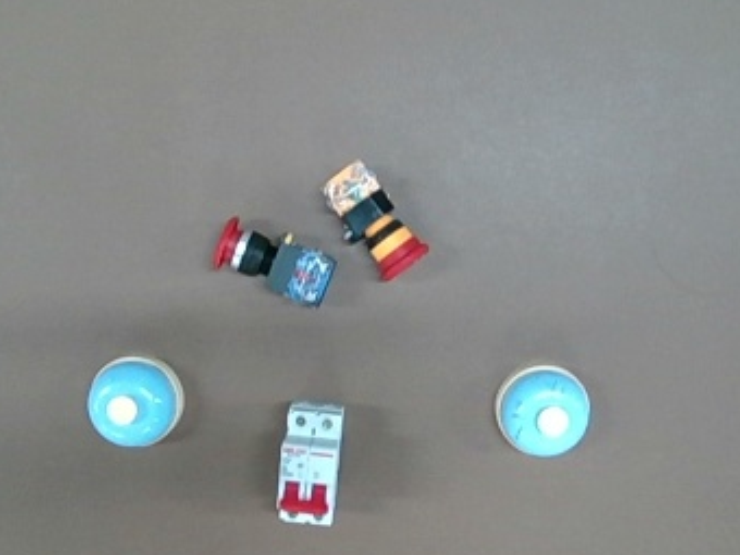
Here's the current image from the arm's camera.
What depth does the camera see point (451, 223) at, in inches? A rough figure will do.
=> 23 in or so.
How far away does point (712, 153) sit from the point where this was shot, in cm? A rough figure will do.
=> Its depth is about 57 cm.
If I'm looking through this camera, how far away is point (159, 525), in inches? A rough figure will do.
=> About 24 in.
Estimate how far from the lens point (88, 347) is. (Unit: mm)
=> I'd say 595 mm.
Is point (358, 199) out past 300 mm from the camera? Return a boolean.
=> true
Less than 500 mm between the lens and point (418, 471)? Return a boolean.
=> false
